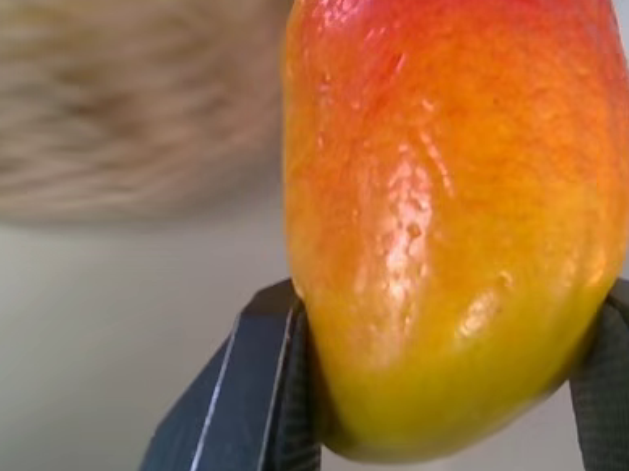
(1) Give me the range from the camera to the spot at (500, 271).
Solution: 6.6 cm.
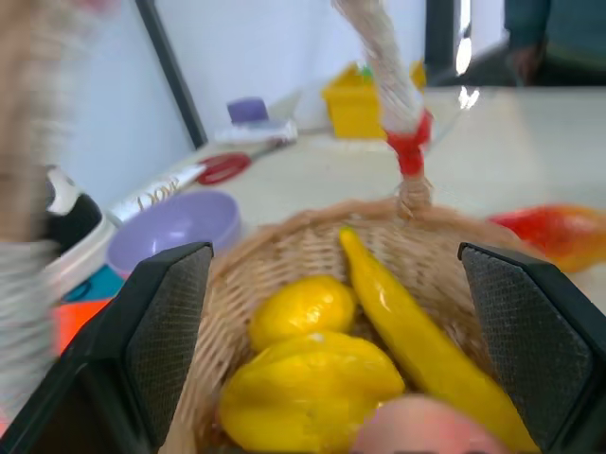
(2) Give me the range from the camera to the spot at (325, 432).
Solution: 17.6 cm.
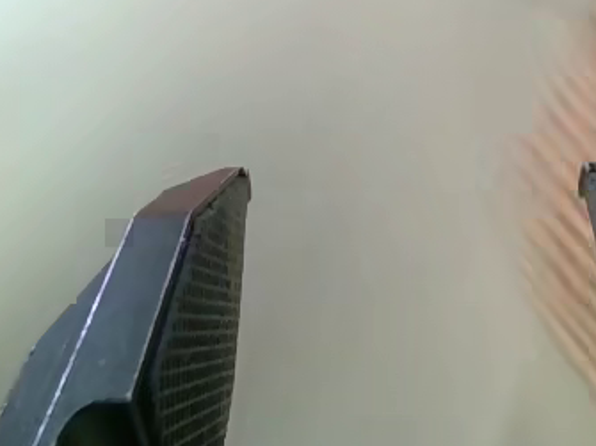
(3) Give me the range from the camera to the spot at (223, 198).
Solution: 8.6 cm.
